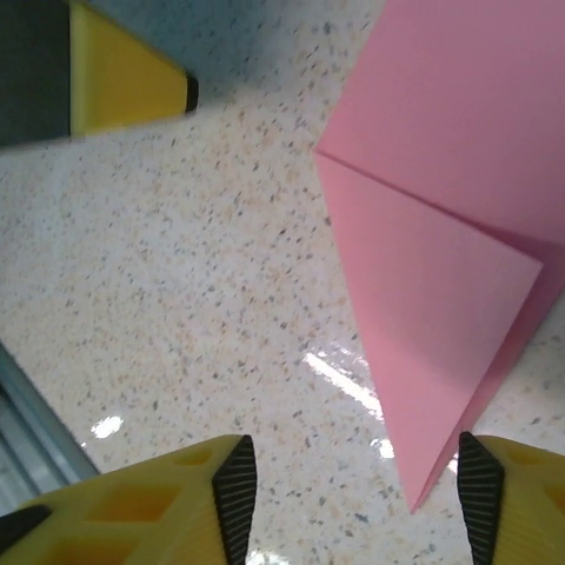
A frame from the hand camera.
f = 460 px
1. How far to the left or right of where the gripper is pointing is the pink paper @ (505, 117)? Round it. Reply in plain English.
It's 0.05 meters right.
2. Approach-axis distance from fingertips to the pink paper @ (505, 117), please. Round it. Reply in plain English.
The pink paper @ (505, 117) is 0.08 meters ahead.
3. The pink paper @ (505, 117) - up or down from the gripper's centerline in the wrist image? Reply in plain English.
Go up.
